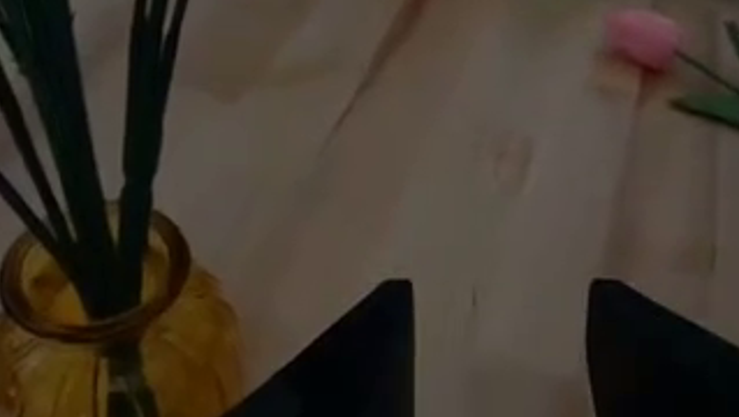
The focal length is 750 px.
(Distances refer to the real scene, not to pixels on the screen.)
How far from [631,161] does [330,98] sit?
0.502 ft

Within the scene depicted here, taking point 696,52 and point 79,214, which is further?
point 696,52

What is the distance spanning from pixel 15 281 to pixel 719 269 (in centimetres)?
28.1

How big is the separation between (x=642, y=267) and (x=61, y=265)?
0.24m

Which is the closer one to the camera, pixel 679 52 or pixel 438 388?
pixel 438 388

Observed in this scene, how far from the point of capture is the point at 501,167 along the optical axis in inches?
13.86

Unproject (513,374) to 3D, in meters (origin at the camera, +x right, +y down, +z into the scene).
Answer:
(0.054, 0.061, 0.276)

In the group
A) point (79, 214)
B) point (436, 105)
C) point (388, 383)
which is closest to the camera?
point (388, 383)

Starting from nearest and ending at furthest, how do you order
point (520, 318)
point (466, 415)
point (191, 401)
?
point (191, 401) → point (466, 415) → point (520, 318)

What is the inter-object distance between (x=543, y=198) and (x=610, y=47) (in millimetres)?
144

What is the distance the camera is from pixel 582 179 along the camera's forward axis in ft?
1.15

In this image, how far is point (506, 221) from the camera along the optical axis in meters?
0.33

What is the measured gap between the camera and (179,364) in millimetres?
166

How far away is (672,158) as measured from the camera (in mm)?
370

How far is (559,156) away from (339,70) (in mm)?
121

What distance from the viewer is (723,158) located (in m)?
0.38

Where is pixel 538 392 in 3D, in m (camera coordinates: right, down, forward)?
(0.062, 0.067, 0.272)

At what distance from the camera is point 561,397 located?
0.27 metres

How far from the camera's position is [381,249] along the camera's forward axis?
31.1 centimetres

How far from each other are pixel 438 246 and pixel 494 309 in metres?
0.04

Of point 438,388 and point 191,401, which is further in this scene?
point 438,388

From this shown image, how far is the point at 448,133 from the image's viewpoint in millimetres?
364

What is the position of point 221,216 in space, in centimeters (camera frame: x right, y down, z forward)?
(-6.0, 0.3, 31.4)
